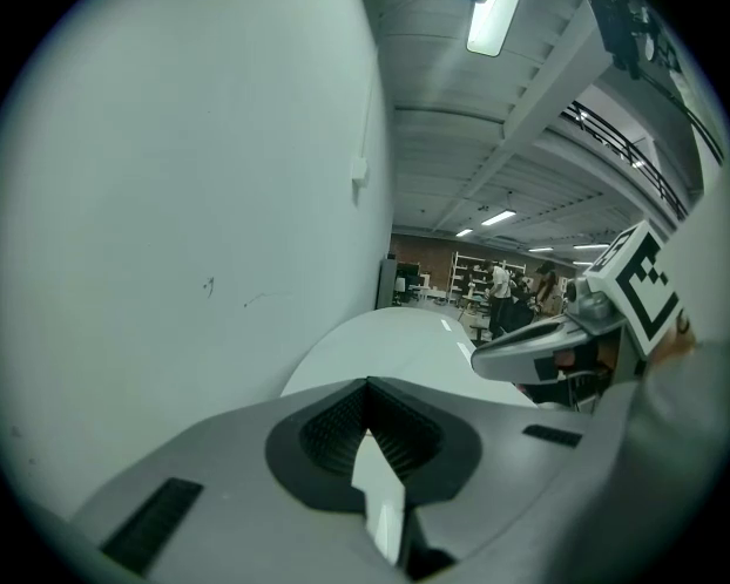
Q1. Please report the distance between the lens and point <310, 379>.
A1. 341 mm

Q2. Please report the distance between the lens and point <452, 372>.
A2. 418 mm

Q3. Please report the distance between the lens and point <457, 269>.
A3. 4523 mm

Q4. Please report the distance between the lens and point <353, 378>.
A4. 367 mm

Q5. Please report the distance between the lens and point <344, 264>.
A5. 647 mm

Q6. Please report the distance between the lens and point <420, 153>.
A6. 1972 mm

